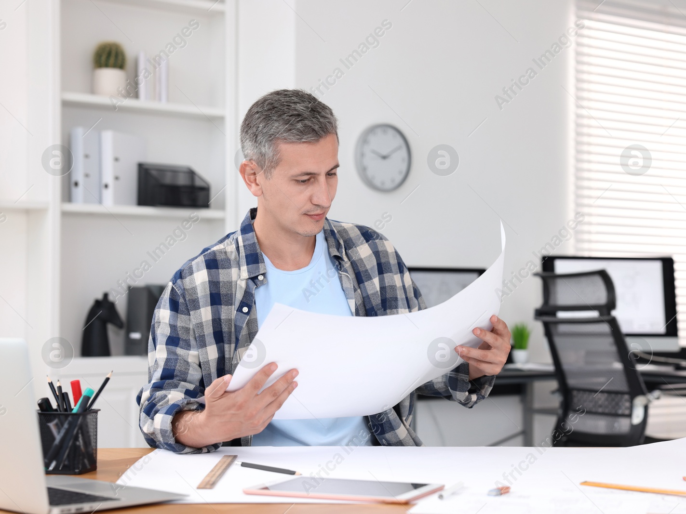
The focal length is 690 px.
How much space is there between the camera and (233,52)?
330 cm

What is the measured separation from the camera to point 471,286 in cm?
108

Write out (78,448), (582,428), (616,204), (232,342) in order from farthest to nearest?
(616,204)
(582,428)
(232,342)
(78,448)

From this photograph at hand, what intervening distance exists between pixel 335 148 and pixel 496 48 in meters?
2.54

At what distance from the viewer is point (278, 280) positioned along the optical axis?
146 centimetres

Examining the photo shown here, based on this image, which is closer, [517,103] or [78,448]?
[78,448]

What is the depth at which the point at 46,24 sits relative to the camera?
9.62 ft

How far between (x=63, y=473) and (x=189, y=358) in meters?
0.33

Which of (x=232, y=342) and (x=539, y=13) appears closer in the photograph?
(x=232, y=342)

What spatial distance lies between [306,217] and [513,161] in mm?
2549

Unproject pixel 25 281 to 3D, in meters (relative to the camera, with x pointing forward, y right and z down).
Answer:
(3.03, -1.39, 0.11)

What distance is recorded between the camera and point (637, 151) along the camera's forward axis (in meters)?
4.13

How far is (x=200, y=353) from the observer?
52.3 inches

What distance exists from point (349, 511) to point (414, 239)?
103 inches

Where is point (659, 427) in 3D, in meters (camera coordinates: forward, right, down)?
(4.15, 1.90, 1.03)

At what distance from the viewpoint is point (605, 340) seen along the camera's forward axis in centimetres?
266

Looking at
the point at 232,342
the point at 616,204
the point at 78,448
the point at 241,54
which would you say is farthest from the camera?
the point at 616,204

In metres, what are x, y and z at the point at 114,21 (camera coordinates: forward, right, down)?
(3.25, -1.07, -1.10)

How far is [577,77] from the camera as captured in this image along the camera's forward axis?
3.96 metres

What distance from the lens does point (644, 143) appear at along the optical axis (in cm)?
417

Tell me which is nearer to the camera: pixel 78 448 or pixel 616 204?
pixel 78 448

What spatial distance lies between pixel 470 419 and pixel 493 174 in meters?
1.28

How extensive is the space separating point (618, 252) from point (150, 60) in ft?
9.13
